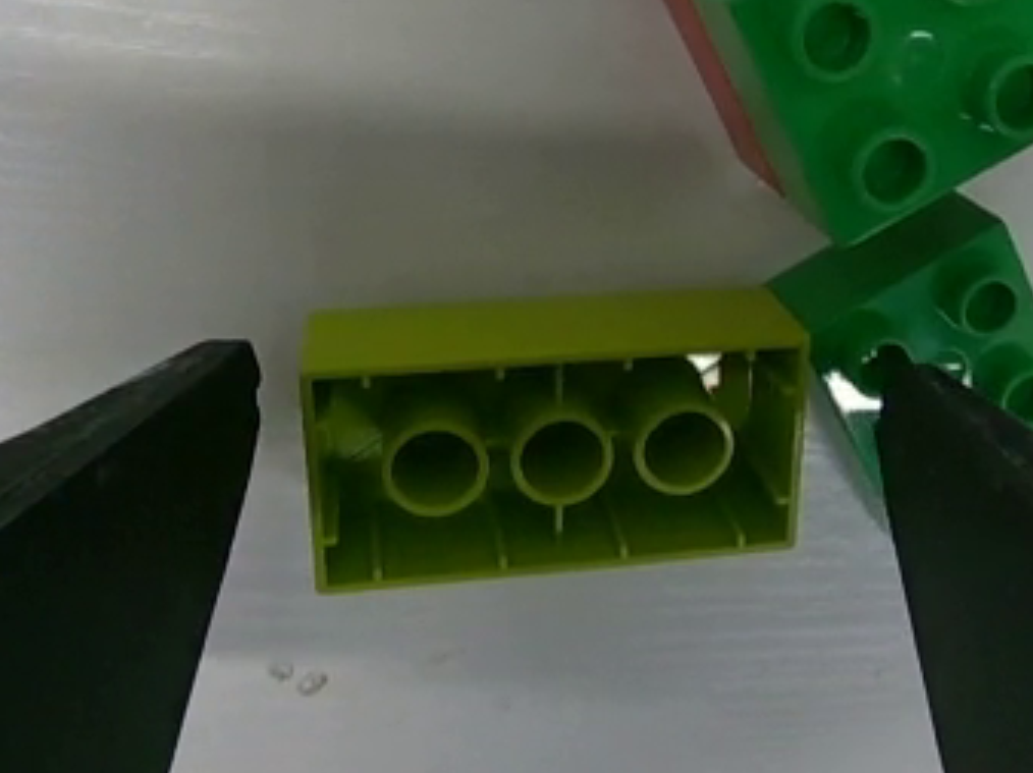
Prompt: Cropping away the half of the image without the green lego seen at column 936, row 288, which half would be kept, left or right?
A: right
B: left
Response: A

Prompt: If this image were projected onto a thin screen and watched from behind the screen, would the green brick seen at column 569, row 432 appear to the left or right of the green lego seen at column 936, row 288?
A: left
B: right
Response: B

